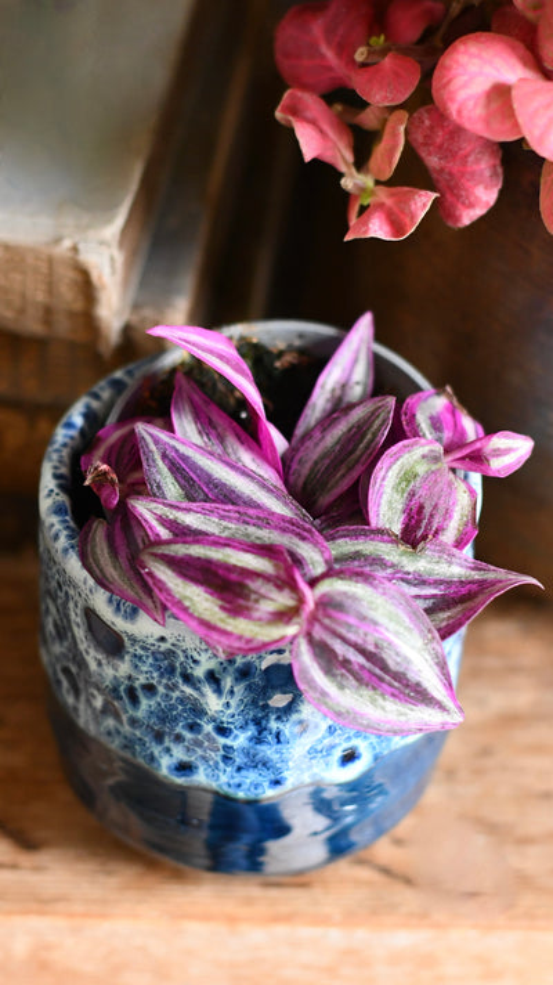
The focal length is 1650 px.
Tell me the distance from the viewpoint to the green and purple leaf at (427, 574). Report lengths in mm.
363 mm.

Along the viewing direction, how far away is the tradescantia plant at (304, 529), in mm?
358 mm.

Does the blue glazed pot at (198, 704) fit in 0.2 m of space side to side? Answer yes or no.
Yes.

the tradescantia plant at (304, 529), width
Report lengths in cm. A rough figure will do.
10 cm.

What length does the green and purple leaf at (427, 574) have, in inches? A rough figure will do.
2 in.

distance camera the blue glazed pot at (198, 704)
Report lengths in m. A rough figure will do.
0.37 m.

